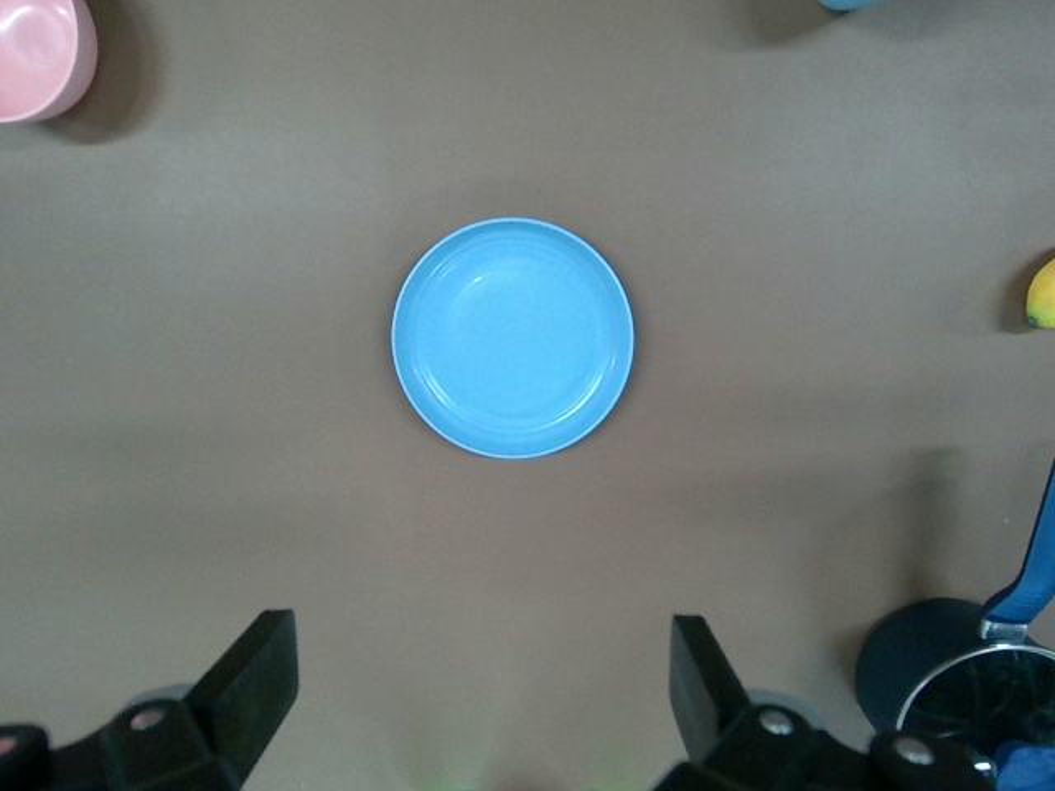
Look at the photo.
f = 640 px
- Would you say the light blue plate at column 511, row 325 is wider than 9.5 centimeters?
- yes
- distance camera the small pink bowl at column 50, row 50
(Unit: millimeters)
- 497 millimeters
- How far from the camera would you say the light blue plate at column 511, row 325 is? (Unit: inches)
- 21.3 inches
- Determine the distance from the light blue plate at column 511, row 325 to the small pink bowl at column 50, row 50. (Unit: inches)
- 16.6 inches
